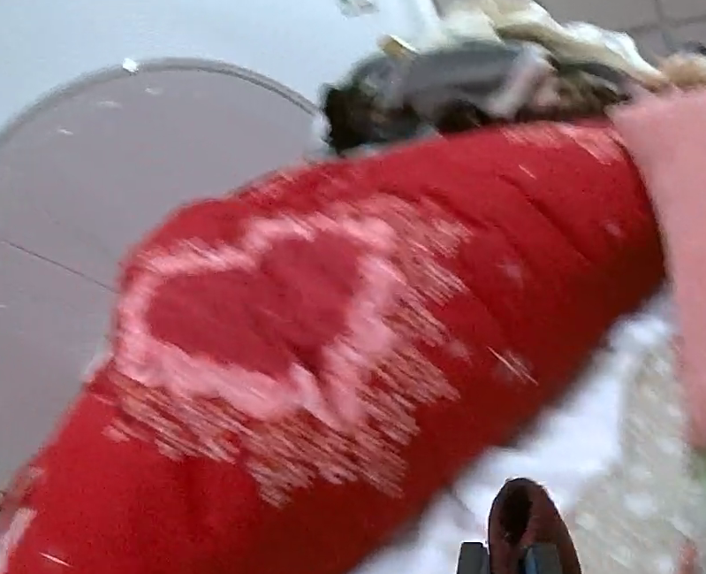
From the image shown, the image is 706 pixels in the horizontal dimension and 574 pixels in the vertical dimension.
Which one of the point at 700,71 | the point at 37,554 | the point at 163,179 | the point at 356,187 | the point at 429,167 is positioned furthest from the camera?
the point at 163,179

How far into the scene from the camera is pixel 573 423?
39.5 centimetres

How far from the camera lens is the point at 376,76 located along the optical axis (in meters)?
0.95

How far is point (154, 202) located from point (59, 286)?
11.89 inches

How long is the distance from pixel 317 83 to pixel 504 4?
92.8cm

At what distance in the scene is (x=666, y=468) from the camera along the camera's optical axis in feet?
0.97

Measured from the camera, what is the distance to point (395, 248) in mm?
465

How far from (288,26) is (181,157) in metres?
0.62

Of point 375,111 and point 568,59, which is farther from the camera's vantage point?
point 375,111

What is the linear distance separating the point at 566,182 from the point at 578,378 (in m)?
0.19

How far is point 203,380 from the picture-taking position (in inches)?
14.87

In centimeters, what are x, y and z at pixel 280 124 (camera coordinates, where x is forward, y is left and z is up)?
(151.6, 22.2, 46.8)

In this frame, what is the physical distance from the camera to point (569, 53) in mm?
784

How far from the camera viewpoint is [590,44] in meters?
0.80

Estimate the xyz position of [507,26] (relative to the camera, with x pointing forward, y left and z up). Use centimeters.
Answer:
(80.7, -21.9, 44.2)

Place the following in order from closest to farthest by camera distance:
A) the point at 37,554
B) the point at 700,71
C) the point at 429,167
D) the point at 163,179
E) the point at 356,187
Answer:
the point at 37,554
the point at 429,167
the point at 356,187
the point at 700,71
the point at 163,179

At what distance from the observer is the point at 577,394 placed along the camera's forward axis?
425mm

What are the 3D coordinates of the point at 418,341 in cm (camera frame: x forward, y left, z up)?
(39.6, -4.8, -4.0)

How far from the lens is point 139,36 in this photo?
1309mm

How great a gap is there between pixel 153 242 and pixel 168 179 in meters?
0.79

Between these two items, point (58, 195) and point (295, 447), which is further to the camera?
point (58, 195)

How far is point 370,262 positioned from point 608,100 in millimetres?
561

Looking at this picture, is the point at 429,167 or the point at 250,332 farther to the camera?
the point at 429,167
